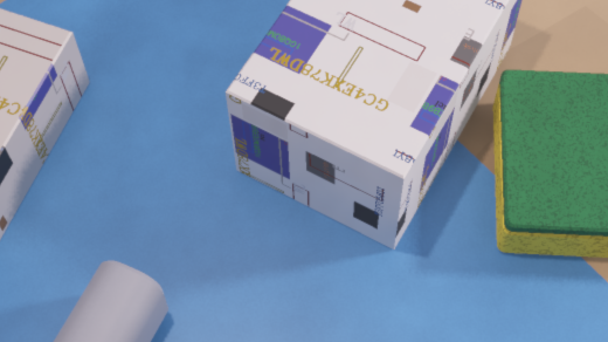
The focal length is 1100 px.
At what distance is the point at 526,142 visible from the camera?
44.3 centimetres

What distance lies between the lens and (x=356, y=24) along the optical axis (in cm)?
42.6

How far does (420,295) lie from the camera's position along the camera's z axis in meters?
0.442

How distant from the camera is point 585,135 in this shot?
444 millimetres

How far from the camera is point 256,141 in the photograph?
17.11 inches

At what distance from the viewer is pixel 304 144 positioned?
1.361 ft

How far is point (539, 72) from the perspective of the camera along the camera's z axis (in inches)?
18.05
